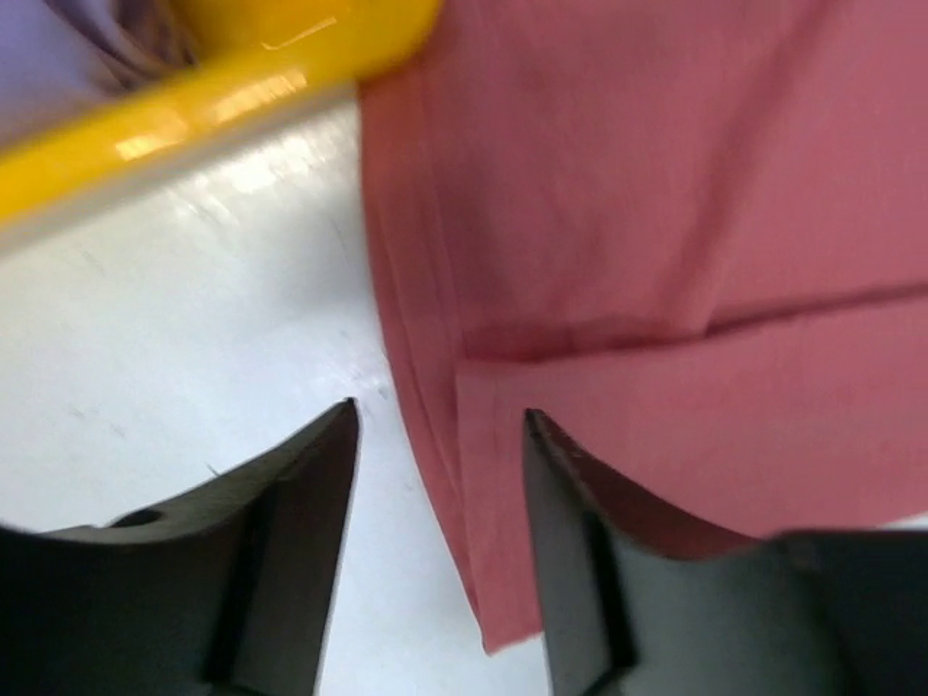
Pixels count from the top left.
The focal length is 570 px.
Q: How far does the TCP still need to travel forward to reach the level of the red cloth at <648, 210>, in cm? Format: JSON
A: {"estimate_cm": 8}
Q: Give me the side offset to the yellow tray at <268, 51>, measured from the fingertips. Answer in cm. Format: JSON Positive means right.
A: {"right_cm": -3}
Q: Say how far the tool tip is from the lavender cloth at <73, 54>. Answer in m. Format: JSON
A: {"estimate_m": 0.11}
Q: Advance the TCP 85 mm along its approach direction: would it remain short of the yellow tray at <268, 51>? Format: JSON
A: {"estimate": false}
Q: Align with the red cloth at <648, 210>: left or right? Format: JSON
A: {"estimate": "right"}
